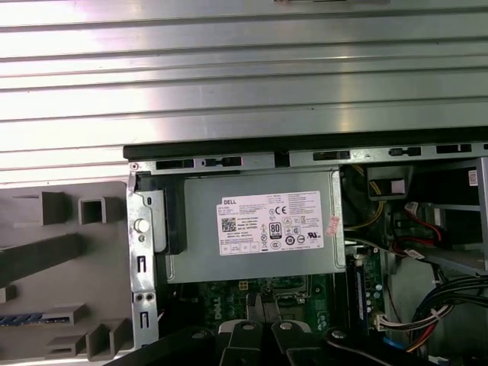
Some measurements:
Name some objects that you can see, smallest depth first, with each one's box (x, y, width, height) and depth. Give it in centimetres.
- black cable bundle: [410, 276, 78, 73], 30.7 cm
- green motherboard: [200, 274, 131, 58], 35.8 cm
- green motherboard: [347, 249, 37, 83], 35.9 cm

